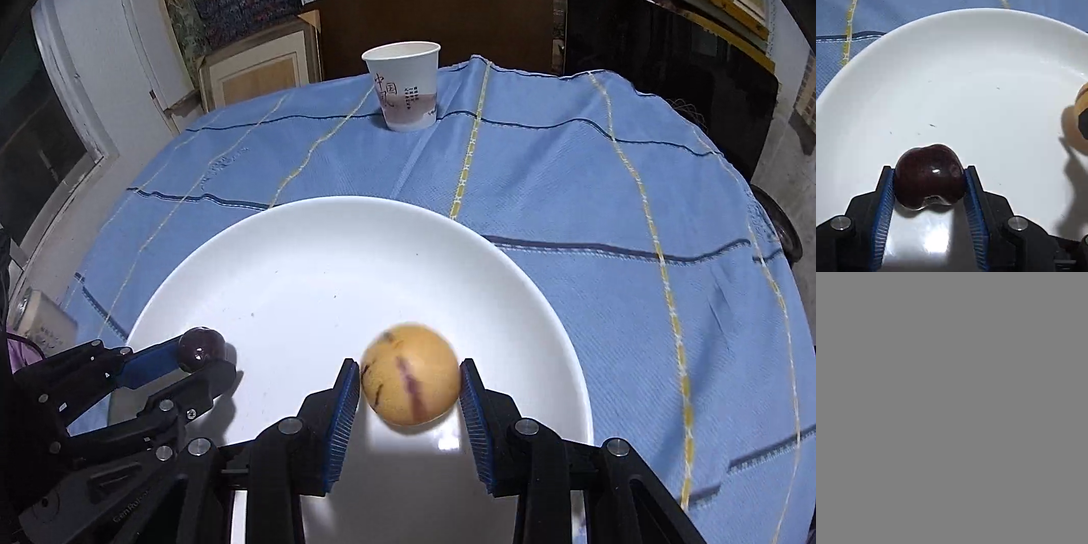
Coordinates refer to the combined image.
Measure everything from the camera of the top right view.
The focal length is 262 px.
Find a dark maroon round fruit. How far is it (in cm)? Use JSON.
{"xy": [928, 181], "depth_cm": 10.6}
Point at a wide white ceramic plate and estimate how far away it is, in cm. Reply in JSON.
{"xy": [952, 84], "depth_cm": 16.5}
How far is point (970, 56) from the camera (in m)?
0.171
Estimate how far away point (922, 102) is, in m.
0.155
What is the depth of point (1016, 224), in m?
0.073
